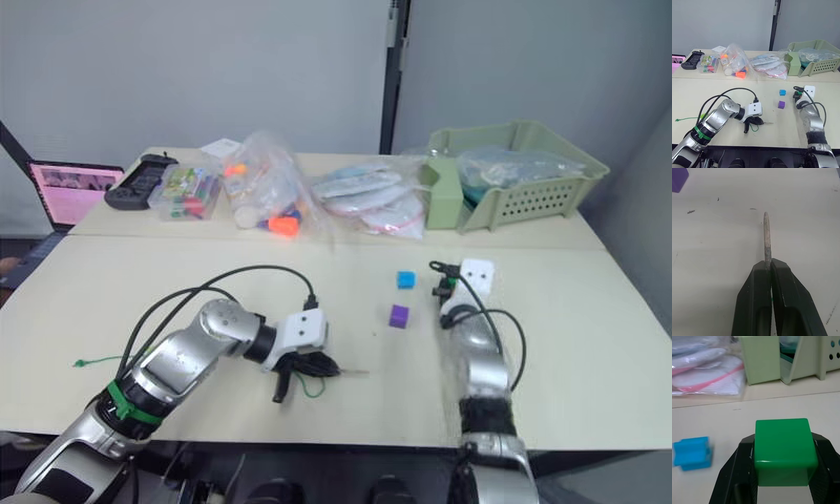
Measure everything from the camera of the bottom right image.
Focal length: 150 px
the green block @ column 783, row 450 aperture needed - 2.8 centimeters.
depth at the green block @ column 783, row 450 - 6.9 centimeters.
